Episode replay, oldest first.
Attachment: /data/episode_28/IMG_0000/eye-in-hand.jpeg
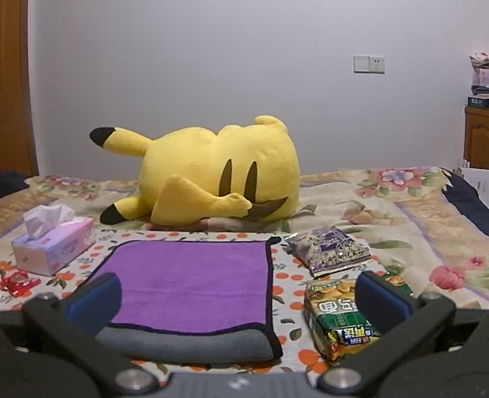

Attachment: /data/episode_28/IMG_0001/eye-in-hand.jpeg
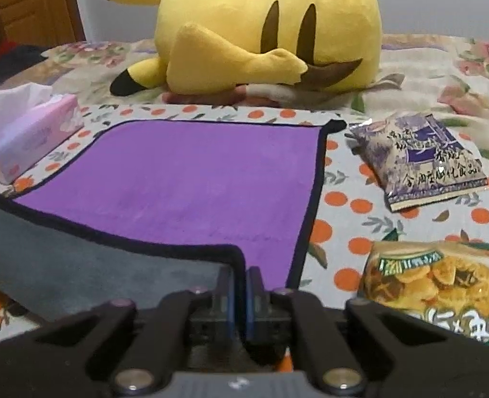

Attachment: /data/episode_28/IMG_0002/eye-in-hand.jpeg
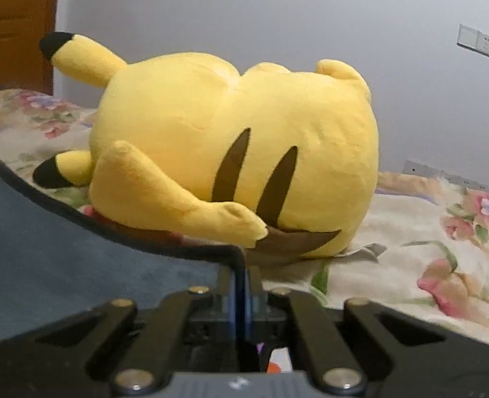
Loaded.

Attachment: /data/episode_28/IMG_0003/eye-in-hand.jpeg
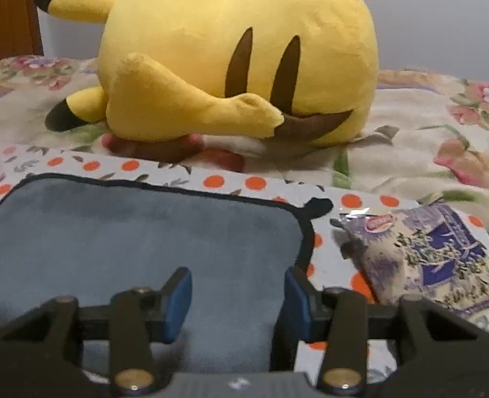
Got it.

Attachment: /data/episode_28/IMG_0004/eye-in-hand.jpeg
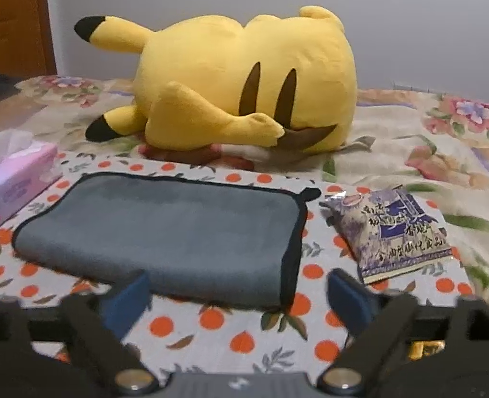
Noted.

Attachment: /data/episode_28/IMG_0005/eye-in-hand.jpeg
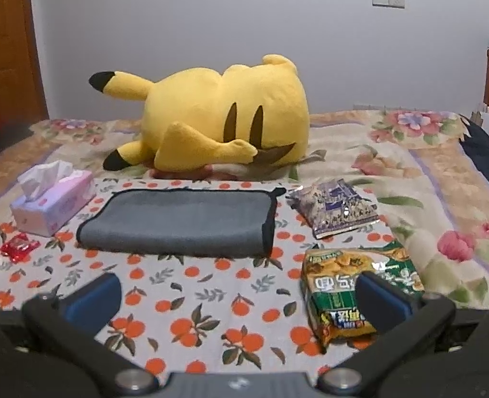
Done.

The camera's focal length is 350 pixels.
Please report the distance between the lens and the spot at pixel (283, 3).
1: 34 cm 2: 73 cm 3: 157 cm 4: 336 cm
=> 3: 157 cm
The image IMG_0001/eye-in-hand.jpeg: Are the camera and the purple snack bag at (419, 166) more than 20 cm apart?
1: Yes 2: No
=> 1: Yes
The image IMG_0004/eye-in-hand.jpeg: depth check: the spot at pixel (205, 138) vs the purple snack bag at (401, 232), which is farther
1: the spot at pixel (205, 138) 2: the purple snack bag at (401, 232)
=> 1: the spot at pixel (205, 138)
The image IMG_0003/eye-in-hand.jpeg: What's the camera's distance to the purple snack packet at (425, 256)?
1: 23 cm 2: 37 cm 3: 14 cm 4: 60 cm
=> 1: 23 cm
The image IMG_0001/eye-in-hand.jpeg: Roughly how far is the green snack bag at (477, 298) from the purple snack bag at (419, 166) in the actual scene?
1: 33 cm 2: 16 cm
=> 2: 16 cm
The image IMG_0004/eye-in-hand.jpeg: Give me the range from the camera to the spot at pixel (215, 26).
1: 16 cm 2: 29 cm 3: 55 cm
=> 3: 55 cm
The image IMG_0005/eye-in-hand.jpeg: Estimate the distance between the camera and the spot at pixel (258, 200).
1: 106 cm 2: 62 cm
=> 2: 62 cm
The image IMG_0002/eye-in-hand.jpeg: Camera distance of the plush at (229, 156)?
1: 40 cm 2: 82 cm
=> 1: 40 cm
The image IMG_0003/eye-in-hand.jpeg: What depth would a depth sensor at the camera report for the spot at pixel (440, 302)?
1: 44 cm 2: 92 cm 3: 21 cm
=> 3: 21 cm
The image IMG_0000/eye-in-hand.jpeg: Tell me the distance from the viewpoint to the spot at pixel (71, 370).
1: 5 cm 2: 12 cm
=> 1: 5 cm
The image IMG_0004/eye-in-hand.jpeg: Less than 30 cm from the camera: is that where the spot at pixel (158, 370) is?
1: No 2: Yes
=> 2: Yes
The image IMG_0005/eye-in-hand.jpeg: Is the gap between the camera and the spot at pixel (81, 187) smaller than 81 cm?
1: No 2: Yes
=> 2: Yes
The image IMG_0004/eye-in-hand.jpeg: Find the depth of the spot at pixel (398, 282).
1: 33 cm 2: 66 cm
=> 1: 33 cm
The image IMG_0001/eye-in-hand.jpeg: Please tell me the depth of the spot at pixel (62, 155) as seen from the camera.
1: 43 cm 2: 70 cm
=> 1: 43 cm
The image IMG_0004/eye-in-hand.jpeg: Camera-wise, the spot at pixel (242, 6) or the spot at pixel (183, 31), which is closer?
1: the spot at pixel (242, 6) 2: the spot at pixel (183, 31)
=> 2: the spot at pixel (183, 31)
